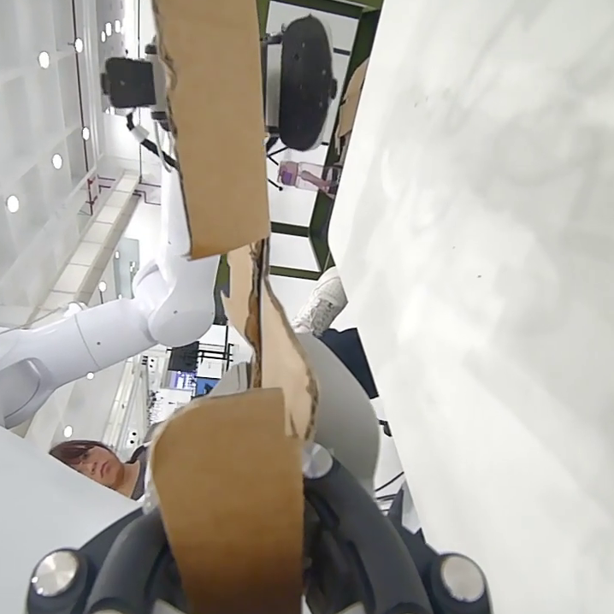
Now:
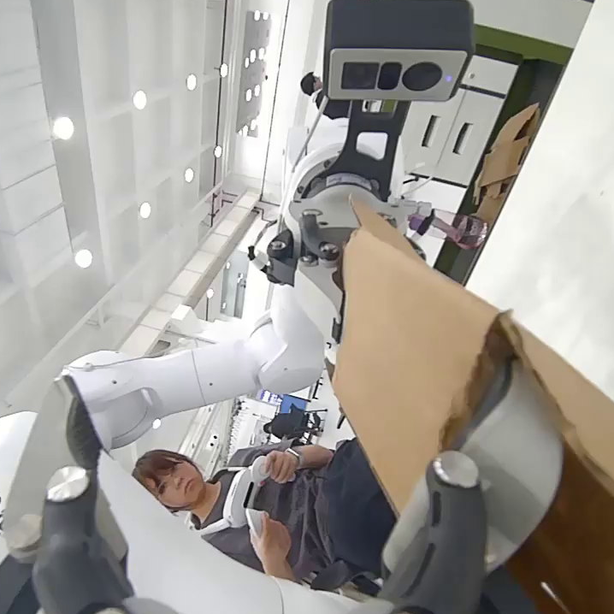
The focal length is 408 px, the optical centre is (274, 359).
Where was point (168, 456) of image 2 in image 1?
[79, 444]
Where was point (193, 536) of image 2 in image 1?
[107, 492]
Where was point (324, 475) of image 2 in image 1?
hidden
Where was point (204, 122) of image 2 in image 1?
[66, 102]
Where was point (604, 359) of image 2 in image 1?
[432, 240]
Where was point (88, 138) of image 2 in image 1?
out of view
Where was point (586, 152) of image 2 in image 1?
[404, 72]
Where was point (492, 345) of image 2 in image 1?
moved
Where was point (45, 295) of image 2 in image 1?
out of view
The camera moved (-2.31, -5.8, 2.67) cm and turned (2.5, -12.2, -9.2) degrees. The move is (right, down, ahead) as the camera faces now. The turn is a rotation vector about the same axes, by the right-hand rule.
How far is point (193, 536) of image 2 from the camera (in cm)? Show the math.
In image 1: (107, 492)
Lens distortion: small
With the camera's turn undone = (107, 492) rotated by (-2.5, 12.2, 9.2) degrees = (181, 482)
Disparity in y = 482 - 536 = -54 px
Pixels from centre = 482 - 359 = 123 px
Depth = (focal length · move down - pixels from centre · move ahead) / disparity = (408 · (-5.8) - 123 · 2.67) / (-54) = (-2366.4 - 328.41) / (-54) = -2694.81 / (-54) = 49.9 cm
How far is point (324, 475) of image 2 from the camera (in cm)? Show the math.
In image 1: hidden, so can't triangulate
Estimated depth ≈ 96.3 cm
